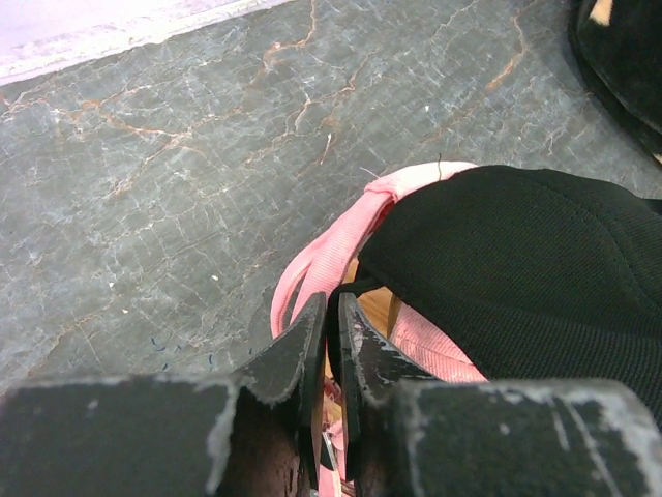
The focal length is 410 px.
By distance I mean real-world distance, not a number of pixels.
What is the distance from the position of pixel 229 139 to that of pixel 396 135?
16.1 cm

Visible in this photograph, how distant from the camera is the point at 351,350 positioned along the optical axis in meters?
0.091

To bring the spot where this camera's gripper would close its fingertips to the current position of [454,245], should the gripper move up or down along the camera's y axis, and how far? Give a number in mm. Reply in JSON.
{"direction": "up", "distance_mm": 20}

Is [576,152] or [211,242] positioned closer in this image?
[211,242]

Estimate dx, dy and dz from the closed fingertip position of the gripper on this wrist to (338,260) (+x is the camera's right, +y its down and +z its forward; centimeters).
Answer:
(0.3, -1.4, 0.7)

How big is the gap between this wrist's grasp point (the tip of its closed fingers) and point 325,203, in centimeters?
22.8

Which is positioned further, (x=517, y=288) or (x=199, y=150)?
(x=199, y=150)

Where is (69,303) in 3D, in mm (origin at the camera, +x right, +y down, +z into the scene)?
(-207, 43, 308)

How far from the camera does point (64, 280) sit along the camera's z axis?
31.1cm

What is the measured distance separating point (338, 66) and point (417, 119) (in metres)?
0.095

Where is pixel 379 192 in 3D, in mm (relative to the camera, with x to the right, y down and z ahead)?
(17, -23, 168)

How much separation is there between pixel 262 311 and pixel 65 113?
9.31 inches

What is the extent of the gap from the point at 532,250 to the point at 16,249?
360 millimetres

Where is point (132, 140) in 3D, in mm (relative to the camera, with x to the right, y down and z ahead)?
(-176, -93, 345)

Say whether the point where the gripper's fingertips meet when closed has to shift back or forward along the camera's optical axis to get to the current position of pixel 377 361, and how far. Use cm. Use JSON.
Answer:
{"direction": "back", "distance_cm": 6.6}

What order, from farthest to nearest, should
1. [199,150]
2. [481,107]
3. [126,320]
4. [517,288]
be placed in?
[481,107] → [199,150] → [126,320] → [517,288]

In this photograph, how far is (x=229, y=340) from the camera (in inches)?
12.86

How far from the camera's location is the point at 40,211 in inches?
12.52

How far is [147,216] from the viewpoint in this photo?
0.334 metres

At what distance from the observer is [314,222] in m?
0.363

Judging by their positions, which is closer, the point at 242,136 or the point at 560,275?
the point at 560,275

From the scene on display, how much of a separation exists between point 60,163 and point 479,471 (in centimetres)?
39.3

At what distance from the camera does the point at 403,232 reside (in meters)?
0.148

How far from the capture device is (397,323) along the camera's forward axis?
14.1cm

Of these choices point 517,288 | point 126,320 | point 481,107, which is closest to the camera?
point 517,288

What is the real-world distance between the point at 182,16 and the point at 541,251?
0.376 metres

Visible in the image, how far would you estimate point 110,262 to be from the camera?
321 millimetres
